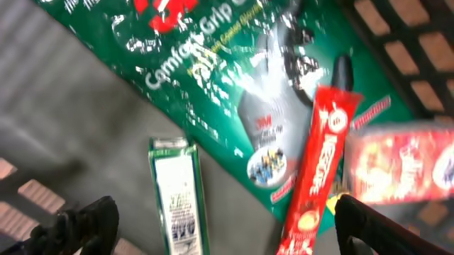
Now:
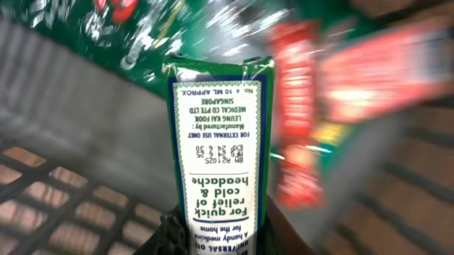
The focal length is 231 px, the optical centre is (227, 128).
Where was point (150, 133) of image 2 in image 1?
[139, 181]
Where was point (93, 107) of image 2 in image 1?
[80, 136]
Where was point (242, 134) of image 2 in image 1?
moved
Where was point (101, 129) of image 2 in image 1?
[82, 163]
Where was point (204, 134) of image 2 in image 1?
moved
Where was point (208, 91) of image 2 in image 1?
moved
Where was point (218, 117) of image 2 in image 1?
moved
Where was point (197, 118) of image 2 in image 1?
moved
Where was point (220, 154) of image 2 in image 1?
moved
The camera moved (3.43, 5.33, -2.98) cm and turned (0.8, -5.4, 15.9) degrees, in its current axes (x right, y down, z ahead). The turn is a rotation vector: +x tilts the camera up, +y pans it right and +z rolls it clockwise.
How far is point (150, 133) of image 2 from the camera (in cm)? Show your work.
In image 1: (139, 181)
Lens distortion: small
With the camera's turn undone = (139, 181) rotated by (-0.8, 5.4, -15.9) degrees = (180, 202)
Parallax in y = 202 - 133 = 69 px
Pixels from centre = 202 - 128 = 74 px
Depth = (focal length * move down - pixels from centre * move ahead) / parallax = (231 * 5.33 - 74 * (-2.98)) / 69 = (1231.23 - (-220.52)) / 69 = 1451.75 / 69 = 21.0 cm
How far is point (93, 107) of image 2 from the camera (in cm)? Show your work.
In image 1: (80, 136)
Lens distortion: small
With the camera's turn undone = (80, 136) rotated by (-0.8, 5.4, -15.9) degrees = (116, 174)
Parallax in y = 174 - 107 = 67 px
Pixels from centre = 174 - 128 = 46 px
Depth = (focal length * move down - pixels from centre * move ahead) / parallax = (231 * 5.33 - 46 * (-2.98)) / 67 = (1231.23 - (-137.08)) / 67 = 1368.31 / 67 = 20.4 cm
